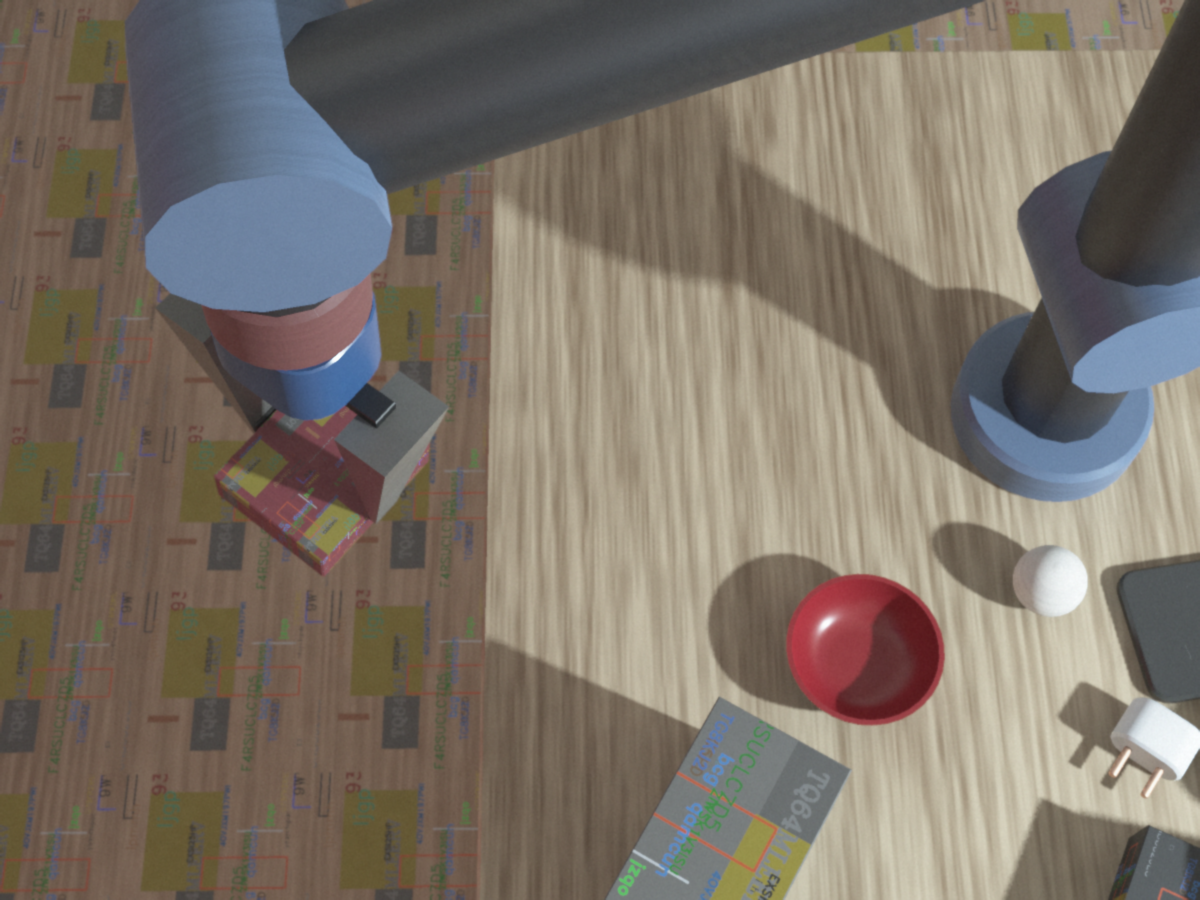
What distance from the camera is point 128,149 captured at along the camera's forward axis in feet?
5.92

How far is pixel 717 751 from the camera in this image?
809 millimetres

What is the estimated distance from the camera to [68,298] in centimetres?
172.5

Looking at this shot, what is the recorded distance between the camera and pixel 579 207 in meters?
1.03

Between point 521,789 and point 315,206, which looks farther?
point 521,789

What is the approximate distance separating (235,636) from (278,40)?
109.1 centimetres

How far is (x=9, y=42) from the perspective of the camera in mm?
1866

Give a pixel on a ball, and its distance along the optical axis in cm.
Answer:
(1049, 580), 88.4 cm

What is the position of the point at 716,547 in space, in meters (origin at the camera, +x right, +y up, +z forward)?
(0.067, -0.056, 0.933)

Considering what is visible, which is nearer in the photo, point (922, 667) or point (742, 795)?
point (742, 795)

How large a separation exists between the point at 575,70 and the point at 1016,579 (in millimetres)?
476

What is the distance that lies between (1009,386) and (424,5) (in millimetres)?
488

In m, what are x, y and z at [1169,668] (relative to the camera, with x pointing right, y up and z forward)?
(0.313, -0.120, 0.895)

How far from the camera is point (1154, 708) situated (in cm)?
86.8

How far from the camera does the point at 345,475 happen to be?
82.2 centimetres

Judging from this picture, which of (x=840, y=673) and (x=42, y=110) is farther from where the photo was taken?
(x=42, y=110)

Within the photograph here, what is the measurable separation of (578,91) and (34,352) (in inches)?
50.88

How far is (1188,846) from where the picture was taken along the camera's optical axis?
32.56 inches
